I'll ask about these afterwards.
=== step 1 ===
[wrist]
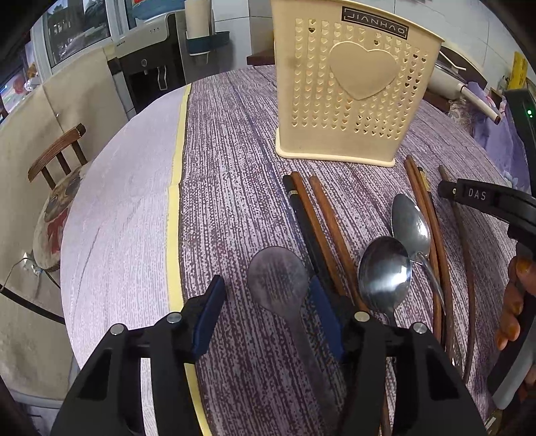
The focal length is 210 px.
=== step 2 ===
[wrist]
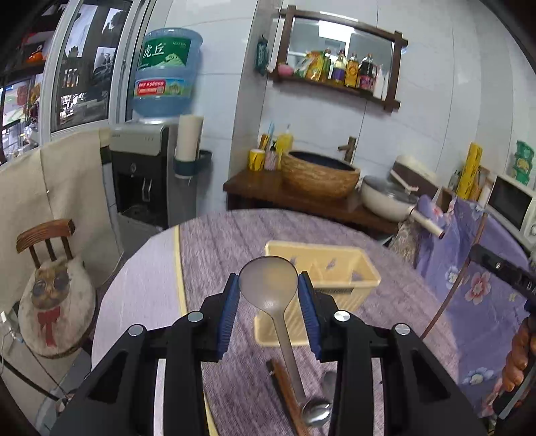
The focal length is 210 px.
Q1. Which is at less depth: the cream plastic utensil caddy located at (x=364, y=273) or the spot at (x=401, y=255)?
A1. the cream plastic utensil caddy located at (x=364, y=273)

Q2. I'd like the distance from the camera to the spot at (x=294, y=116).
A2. 1068 mm or so.

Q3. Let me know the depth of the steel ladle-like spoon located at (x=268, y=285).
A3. Looks like 114 mm.

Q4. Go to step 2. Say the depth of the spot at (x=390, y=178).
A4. I'd estimate 1038 mm.

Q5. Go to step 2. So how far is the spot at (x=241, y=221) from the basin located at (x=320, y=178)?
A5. The distance is about 390 mm.

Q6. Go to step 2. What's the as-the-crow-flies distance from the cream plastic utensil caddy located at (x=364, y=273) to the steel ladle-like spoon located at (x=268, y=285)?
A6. I'd say 198 mm.

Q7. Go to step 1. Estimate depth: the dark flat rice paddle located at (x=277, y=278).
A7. I'd say 127 mm.

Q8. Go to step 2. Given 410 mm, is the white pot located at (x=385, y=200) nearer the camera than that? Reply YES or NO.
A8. NO.

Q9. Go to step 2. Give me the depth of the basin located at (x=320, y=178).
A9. Approximately 789 mm.

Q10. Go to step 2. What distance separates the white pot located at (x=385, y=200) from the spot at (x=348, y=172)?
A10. Straight line: 193 mm.

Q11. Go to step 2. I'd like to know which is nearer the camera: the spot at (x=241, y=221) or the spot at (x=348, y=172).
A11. The closer one is the spot at (x=241, y=221).

